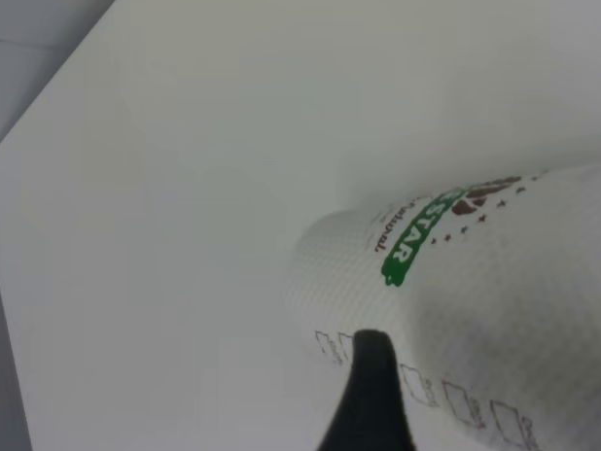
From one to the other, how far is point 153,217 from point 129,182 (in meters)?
0.033

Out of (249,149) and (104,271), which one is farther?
(104,271)

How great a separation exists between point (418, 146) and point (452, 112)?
0.019 m

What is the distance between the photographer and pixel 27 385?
50.6cm

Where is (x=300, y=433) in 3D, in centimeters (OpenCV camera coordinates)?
(0.0, 10.2, 29.1)

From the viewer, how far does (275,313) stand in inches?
11.75

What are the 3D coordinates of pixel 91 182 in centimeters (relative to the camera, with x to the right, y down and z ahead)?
(-14.3, -3.0, 41.3)

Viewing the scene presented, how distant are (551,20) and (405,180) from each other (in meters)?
0.077

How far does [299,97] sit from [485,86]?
0.093 m

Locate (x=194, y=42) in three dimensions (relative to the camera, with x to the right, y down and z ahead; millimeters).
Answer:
(-58, -101, 331)

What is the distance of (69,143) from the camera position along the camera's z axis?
43.0 centimetres

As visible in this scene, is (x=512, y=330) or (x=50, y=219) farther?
(x=50, y=219)

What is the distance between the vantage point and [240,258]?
1.033 feet

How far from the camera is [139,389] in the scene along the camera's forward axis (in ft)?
1.272

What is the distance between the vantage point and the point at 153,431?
37.9cm

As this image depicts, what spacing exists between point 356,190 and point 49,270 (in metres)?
0.302

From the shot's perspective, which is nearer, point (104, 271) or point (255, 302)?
point (255, 302)

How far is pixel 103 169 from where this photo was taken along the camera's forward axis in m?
0.402

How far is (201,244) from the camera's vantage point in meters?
0.337

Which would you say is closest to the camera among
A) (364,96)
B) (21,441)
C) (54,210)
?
(364,96)

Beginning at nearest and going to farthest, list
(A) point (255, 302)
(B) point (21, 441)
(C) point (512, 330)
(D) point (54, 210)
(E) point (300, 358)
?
(C) point (512, 330), (E) point (300, 358), (A) point (255, 302), (D) point (54, 210), (B) point (21, 441)

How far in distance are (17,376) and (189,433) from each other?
24.0 centimetres

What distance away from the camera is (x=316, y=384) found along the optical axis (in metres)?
0.282
